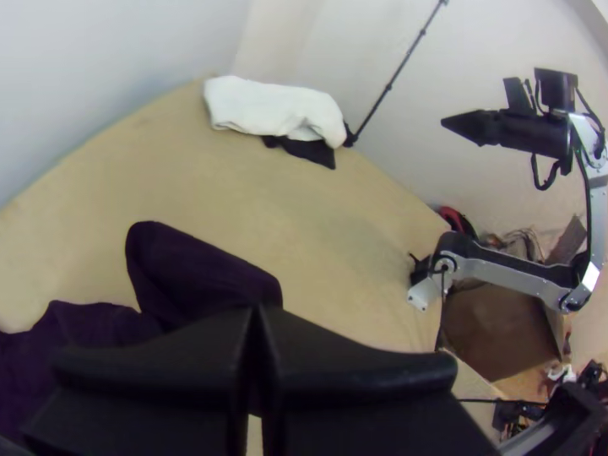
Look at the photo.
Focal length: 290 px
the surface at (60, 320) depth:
247 mm
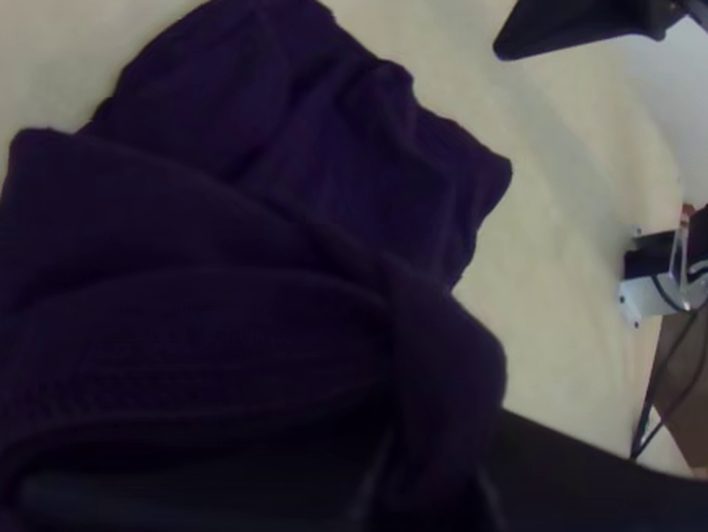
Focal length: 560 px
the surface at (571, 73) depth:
522 mm
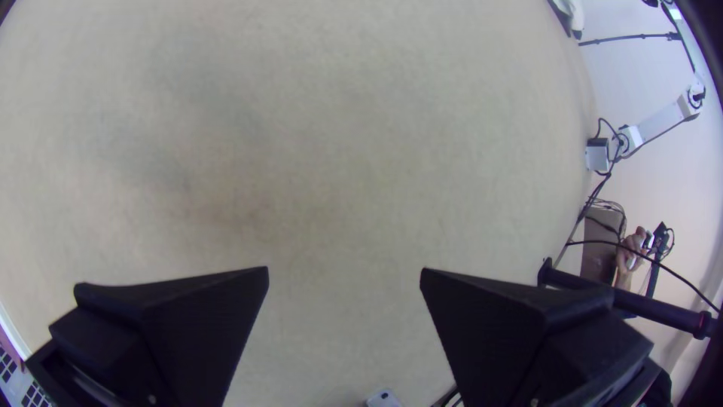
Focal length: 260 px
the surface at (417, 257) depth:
201 mm
